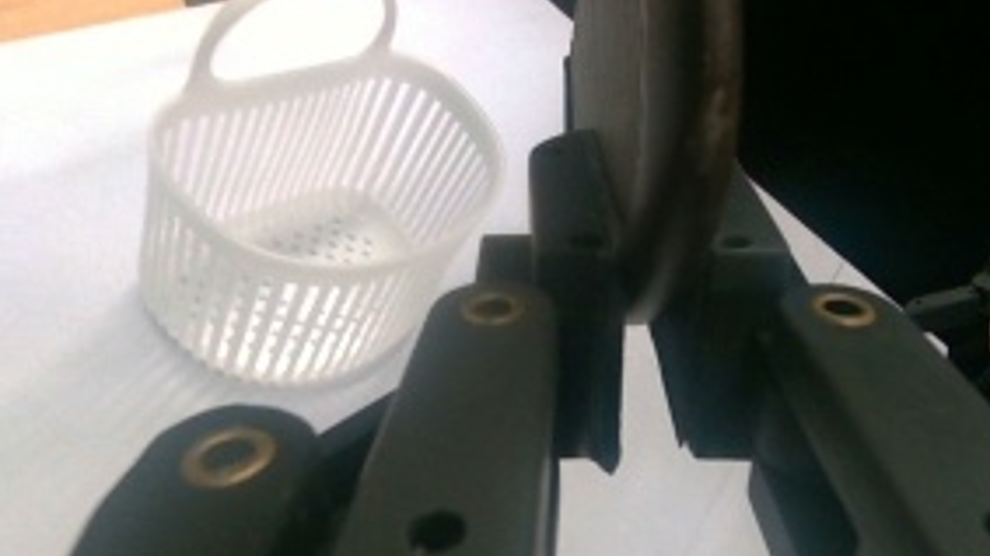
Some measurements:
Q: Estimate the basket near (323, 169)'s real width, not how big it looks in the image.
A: approx. 10.8 cm
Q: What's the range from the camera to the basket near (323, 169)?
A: approx. 35.9 cm
